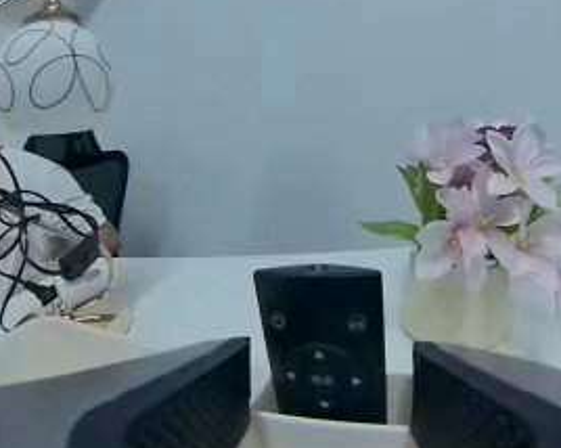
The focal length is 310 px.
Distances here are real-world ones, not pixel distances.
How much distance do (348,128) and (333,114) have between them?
0.253 feet

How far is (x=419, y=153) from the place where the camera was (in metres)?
0.23

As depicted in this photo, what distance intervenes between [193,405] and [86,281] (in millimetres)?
322

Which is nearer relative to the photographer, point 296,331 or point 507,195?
point 296,331

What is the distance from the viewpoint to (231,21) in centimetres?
111.0

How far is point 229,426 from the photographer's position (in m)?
0.10

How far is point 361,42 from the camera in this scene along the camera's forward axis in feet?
3.26

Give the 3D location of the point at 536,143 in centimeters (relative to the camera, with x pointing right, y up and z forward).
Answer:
(19.0, 5.7, 18.4)

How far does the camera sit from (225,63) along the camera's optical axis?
116.6 cm

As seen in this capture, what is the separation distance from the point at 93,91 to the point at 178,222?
3.845ft

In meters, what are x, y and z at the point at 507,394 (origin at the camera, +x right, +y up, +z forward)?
(0.052, -0.043, 0.060)

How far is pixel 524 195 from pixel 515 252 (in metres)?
0.04

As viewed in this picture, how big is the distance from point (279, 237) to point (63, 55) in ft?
3.55

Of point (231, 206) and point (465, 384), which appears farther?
point (231, 206)

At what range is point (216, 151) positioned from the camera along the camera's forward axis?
1276mm

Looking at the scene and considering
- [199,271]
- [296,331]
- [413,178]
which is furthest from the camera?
[199,271]

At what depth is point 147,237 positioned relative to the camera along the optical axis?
1499mm

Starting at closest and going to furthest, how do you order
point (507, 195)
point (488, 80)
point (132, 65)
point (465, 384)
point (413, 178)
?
point (465, 384) → point (507, 195) → point (413, 178) → point (488, 80) → point (132, 65)

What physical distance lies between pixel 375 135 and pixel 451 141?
3.024 feet

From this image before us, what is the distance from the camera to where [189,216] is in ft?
4.57

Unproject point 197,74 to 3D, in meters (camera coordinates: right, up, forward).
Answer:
(-0.356, 0.607, 1.215)

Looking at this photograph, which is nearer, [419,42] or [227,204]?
[419,42]

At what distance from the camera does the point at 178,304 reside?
41.4cm
